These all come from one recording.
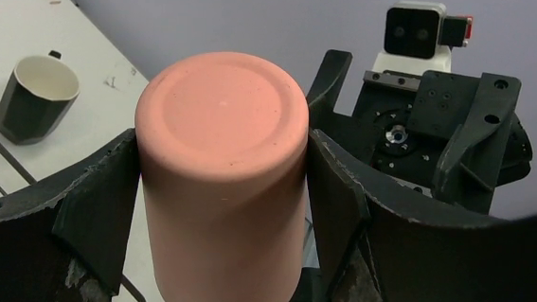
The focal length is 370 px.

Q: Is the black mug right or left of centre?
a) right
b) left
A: b)
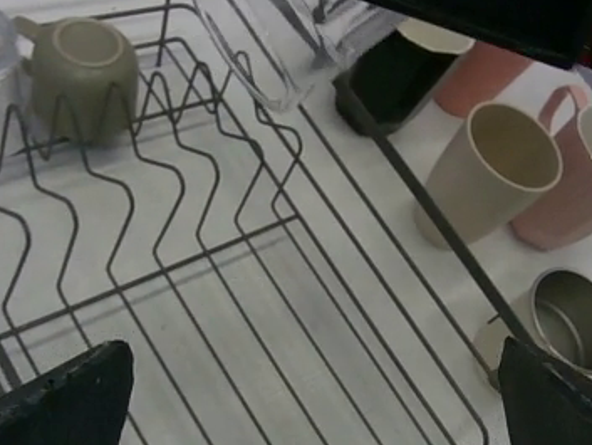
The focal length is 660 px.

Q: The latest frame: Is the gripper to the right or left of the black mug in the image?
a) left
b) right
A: a)
